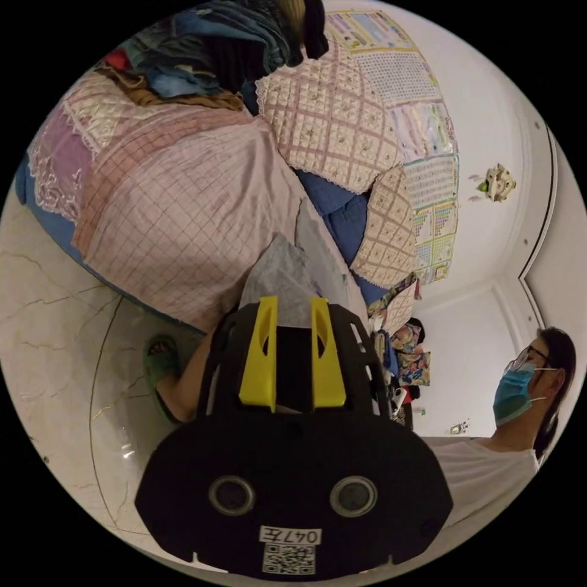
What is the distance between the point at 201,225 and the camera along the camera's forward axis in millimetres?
235

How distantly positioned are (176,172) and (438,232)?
2.50m

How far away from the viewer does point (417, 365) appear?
7.732 feet

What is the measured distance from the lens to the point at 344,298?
2.925ft

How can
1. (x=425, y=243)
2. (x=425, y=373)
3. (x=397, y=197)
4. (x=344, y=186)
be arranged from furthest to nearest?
1. (x=425, y=373)
2. (x=425, y=243)
3. (x=397, y=197)
4. (x=344, y=186)

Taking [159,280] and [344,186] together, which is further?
[344,186]

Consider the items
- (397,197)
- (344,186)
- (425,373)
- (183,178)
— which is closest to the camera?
(183,178)

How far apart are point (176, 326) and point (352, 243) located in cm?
120.8

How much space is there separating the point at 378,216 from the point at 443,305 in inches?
117.17

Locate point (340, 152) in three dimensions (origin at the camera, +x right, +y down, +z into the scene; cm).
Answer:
(23.6, -74.8, 67.6)

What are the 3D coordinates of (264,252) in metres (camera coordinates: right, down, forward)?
(-0.064, -0.094, 0.347)

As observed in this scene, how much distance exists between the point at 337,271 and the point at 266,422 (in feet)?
3.02

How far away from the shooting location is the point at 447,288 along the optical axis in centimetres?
252.3

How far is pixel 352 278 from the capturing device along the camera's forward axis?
1.38m

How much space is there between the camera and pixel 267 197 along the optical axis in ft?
1.30

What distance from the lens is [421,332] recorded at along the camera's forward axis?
2.72 meters

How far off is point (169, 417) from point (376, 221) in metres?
1.62

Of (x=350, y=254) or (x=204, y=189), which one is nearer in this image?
(x=204, y=189)

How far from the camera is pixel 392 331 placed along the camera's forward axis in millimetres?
2390

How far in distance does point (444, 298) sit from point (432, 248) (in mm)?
1534

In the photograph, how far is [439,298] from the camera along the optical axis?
2.69m

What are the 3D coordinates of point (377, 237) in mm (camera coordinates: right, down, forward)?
(614, -450, 1147)

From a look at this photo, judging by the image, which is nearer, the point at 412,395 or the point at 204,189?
the point at 204,189
